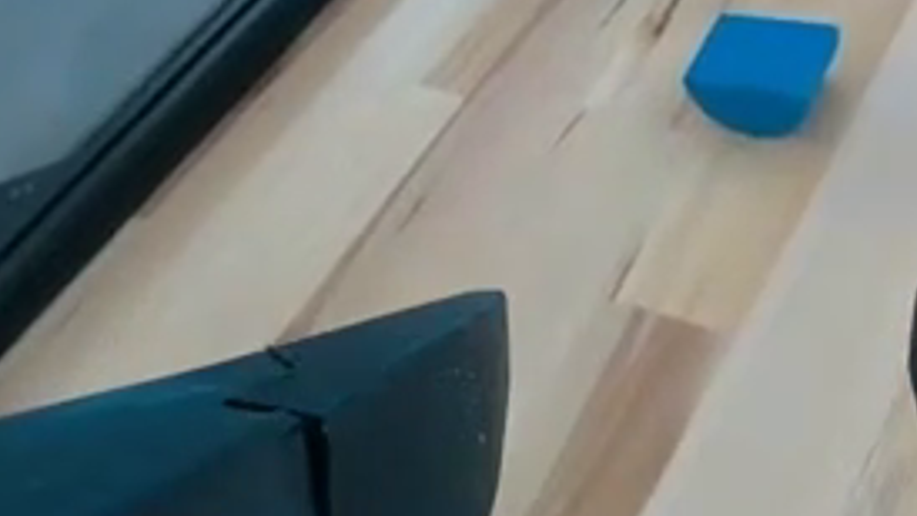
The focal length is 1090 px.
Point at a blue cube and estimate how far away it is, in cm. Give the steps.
Pixel: (754, 75)
Edges: (701, 50), (819, 89)
Apparent size = √((819 − 701)² + (89 − 50)²) = 124 px
Actual size ≈ 3.8 cm
Depth = focal length × actual size / apparent size = 1090 × 3.8 / 124 = 33.4 cm
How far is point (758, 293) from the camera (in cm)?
29.1
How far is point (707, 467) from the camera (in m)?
0.260
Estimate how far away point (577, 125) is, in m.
0.355
